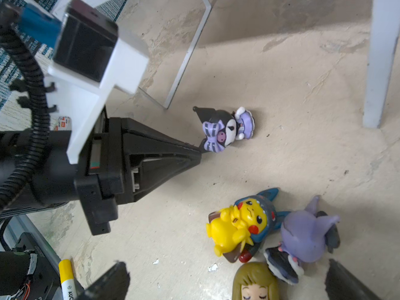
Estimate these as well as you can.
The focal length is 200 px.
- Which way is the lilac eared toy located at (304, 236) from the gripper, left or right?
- Right.
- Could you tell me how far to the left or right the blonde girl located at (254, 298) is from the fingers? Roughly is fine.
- 2 centimeters to the right.
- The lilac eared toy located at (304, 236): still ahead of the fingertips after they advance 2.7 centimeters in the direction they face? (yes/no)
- Yes.
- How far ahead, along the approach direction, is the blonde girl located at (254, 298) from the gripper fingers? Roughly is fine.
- 3 centimeters.
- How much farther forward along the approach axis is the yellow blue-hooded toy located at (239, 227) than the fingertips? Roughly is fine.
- 6 centimeters.
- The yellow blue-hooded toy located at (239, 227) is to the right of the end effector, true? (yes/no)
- Yes.
